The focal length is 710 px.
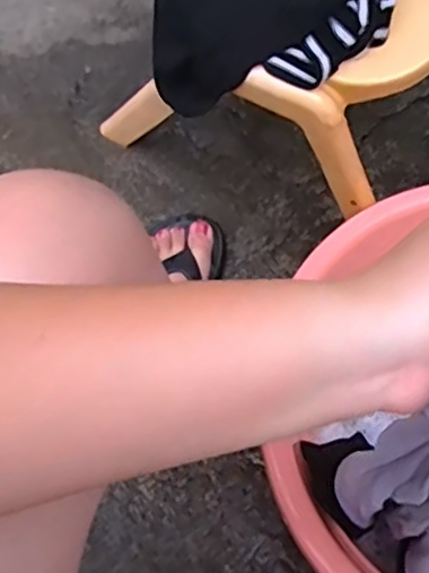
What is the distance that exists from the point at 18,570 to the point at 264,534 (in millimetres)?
406

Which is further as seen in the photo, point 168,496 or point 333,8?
point 168,496

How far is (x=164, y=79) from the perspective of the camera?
25.46 inches

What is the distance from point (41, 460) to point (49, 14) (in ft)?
2.72

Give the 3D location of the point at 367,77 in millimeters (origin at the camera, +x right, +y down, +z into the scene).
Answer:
(132, -180, 587)

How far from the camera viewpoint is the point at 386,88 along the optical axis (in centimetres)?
59.3

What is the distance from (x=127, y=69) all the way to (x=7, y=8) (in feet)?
0.63

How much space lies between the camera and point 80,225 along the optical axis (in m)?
0.34

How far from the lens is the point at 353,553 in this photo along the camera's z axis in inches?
24.50

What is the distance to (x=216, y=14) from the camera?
0.60 m

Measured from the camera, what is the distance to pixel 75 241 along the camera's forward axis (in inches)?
13.30

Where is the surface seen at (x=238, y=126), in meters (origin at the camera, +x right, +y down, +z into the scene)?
(0.033, -0.208, 0.904)

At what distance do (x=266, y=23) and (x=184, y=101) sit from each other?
0.10 meters

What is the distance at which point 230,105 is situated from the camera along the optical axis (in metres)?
0.90

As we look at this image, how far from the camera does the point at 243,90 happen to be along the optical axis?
0.61 meters

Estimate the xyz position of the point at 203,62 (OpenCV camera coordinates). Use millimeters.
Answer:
(-8, -194, 608)

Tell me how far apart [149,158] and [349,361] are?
0.69 metres

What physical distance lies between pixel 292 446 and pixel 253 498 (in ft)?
0.39

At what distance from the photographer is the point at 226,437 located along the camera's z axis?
262mm
